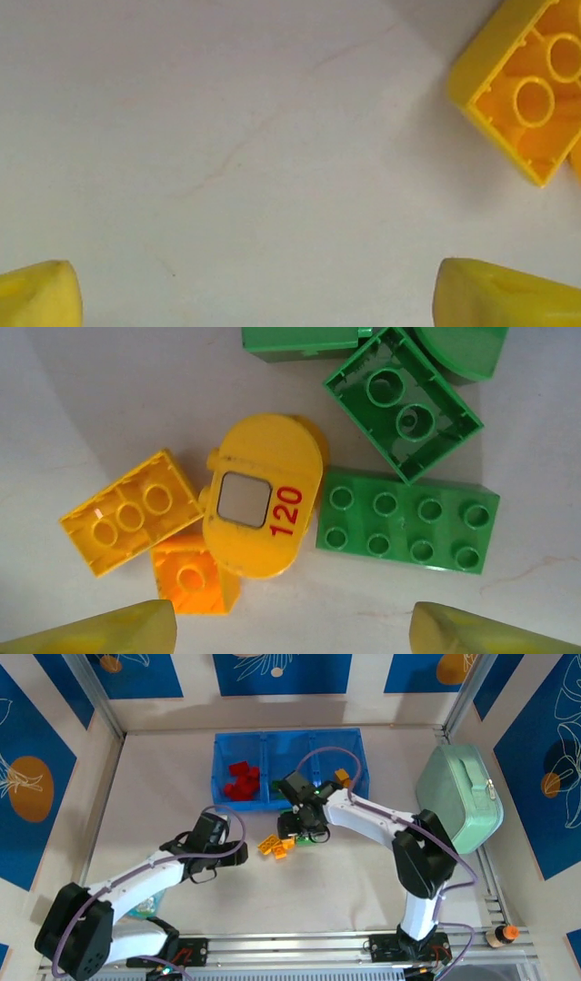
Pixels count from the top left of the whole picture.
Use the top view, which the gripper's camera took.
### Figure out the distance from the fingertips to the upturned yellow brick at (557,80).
approximately 0.098 meters

